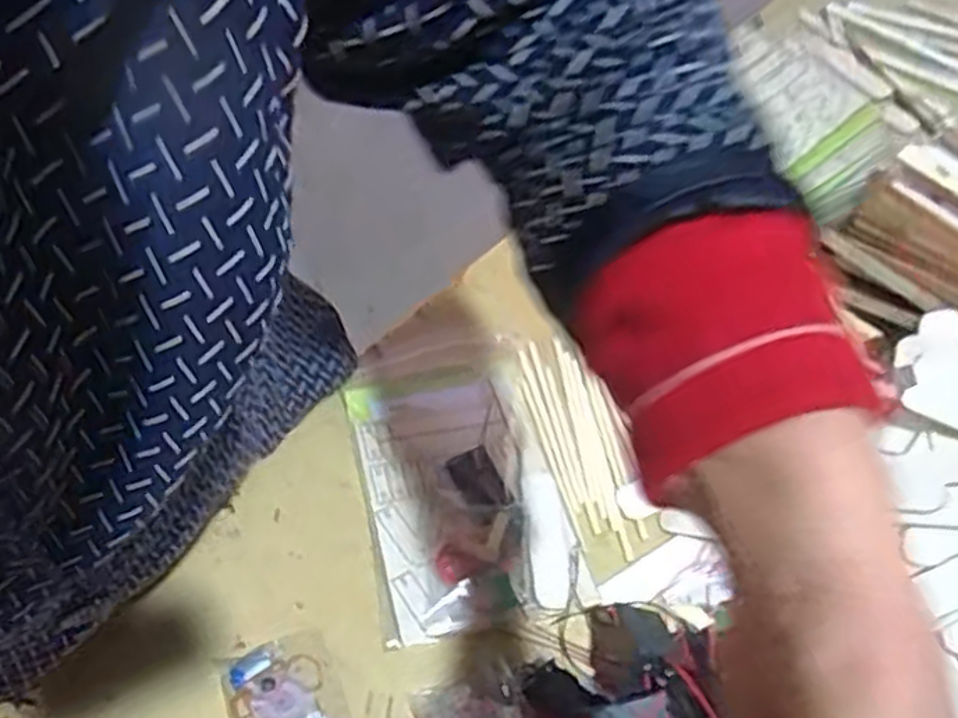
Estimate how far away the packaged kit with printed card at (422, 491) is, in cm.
63.2
